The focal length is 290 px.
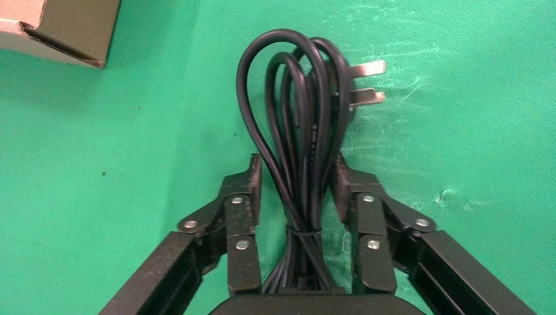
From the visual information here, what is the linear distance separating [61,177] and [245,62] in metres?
0.16

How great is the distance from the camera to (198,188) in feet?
0.59

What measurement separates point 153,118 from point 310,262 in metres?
0.13

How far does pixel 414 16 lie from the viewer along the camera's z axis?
0.504ft

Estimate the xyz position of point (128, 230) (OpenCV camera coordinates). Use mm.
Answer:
(-101, 47, 191)

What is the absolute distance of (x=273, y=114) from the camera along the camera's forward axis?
149mm

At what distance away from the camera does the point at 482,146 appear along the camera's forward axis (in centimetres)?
14.8

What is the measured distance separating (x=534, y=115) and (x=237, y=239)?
15.9 cm

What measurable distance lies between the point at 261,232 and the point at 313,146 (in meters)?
0.07

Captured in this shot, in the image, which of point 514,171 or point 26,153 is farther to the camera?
point 26,153

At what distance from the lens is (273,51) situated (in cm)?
16.9

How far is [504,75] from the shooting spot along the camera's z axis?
0.479 ft

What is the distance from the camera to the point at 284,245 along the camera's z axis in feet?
0.55

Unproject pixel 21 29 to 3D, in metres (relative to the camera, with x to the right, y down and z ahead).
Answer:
(-0.125, -0.064, 0.138)

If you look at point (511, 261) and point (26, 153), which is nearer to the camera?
point (511, 261)

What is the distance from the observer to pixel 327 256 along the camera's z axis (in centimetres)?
16.4

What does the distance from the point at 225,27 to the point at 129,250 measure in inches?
6.26

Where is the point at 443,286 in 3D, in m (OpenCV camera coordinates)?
(0.054, 0.041, 0.092)

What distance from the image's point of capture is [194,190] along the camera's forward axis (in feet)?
0.59

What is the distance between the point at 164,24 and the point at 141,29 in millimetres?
17

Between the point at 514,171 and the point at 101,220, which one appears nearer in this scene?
the point at 514,171
